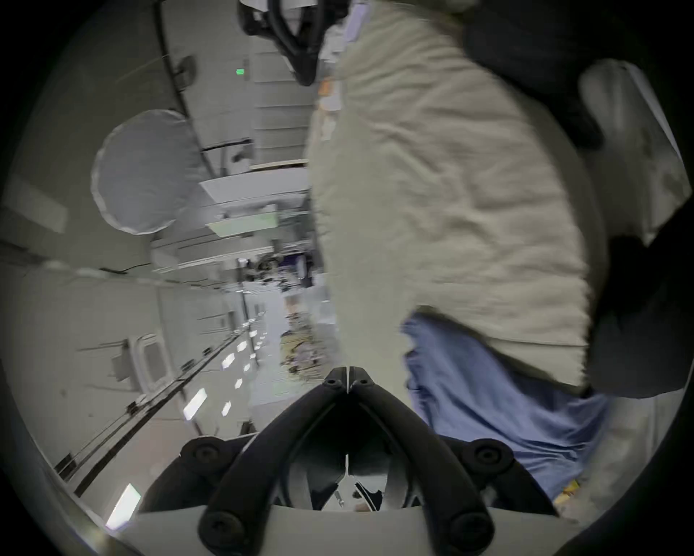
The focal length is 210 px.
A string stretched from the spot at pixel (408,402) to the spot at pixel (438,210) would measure 459 mm.
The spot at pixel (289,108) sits 785 mm from the camera.
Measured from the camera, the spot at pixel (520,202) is 157 mm away.
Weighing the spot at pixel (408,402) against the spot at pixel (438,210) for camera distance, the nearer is the spot at pixel (438,210).
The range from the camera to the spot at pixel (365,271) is 584 mm.
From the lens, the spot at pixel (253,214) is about 3698 mm away.
